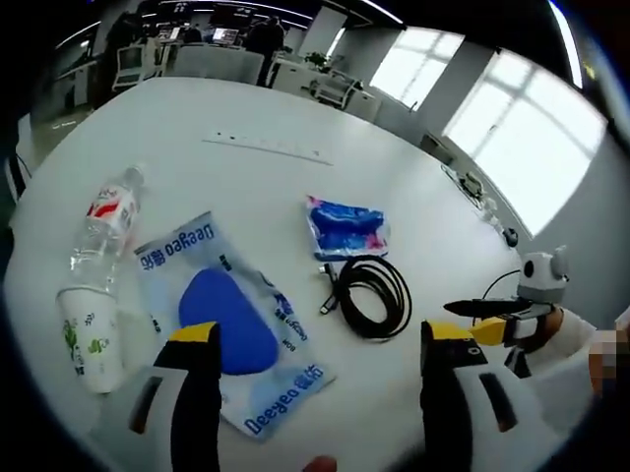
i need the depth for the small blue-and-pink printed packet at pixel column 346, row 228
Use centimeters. I'd estimate 30cm.
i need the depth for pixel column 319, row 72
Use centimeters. I'd estimate 243cm.
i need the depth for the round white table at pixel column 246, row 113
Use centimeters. I'd estimate 47cm.
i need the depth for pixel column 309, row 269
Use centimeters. I'd estimate 25cm.
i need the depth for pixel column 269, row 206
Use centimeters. I'd estimate 29cm.
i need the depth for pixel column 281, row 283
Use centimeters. I'd estimate 22cm.
